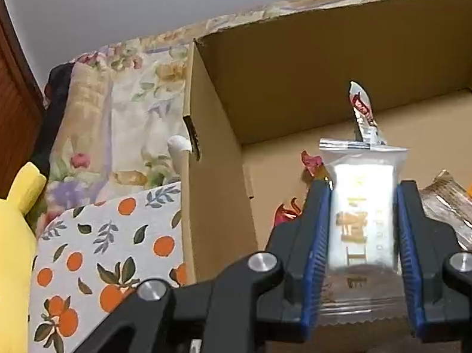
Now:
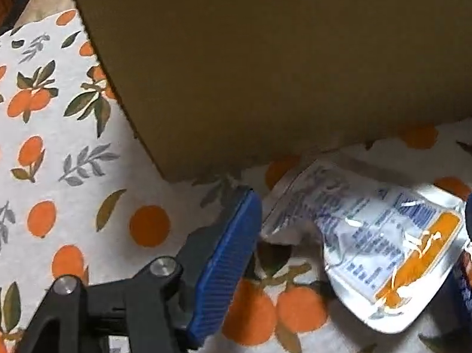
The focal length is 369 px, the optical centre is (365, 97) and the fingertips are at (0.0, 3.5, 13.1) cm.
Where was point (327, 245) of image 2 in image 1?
out of view
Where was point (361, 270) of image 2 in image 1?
out of view
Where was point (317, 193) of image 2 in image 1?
out of view
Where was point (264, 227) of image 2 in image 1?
out of view
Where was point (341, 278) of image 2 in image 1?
out of view
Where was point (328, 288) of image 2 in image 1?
out of view
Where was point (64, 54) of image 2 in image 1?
[139, 251]
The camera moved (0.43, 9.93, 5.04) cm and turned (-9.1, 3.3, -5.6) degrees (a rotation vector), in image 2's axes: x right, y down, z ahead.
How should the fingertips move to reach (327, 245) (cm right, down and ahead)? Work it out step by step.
In image 1: out of view, so can't triangulate
Estimated depth: about 11.9 cm
Right of the camera: about -1.3 cm
Down from the camera: about 5.1 cm
From the fingertips = (right, down, depth) - fingertips = (-1.3, 5.1, 11.9) - (0.0, 3.5, 13.1) = (-1.3, 1.6, -1.2) cm
Between the fingers? maybe
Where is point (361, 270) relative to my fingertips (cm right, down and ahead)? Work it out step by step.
In image 1: out of view, so can't triangulate
Estimated depth: about 11.5 cm
Right of the camera: about -0.1 cm
Down from the camera: about 5.9 cm
From the fingertips = (right, down, depth) - fingertips = (-0.1, 5.9, 11.5) - (0.0, 3.5, 13.1) = (-0.1, 2.4, -1.6) cm
Between the fingers? no
